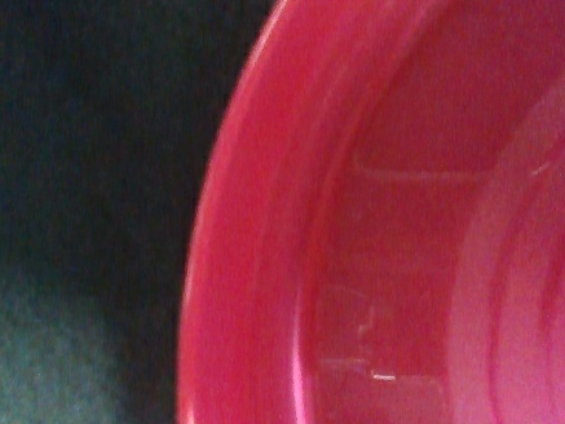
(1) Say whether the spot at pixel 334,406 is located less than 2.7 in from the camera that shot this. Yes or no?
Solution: No
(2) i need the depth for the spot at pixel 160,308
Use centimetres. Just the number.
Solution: 11.4
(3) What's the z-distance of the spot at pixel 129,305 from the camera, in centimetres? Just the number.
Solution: 11.4
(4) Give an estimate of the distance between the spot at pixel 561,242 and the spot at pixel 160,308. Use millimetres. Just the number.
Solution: 58
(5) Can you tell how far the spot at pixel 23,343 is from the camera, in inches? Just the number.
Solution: 4.5
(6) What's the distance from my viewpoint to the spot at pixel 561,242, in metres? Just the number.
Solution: 0.114
